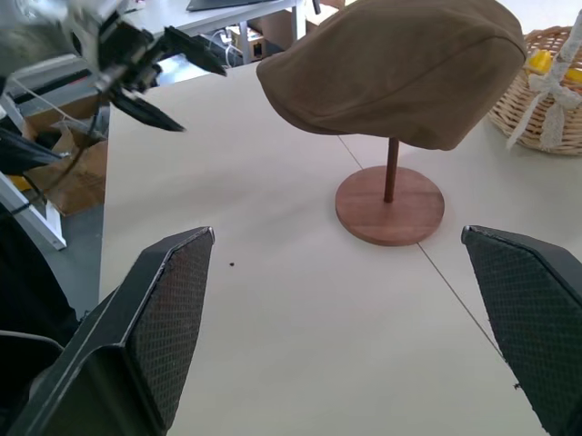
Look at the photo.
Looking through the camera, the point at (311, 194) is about 0.506m away.
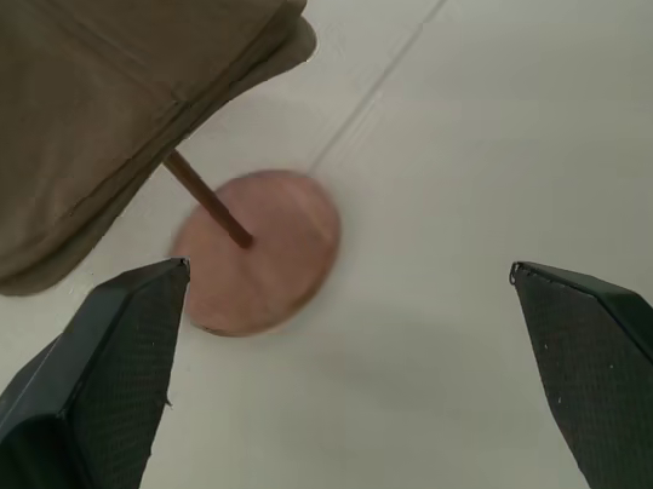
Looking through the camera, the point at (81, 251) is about 0.165m away.
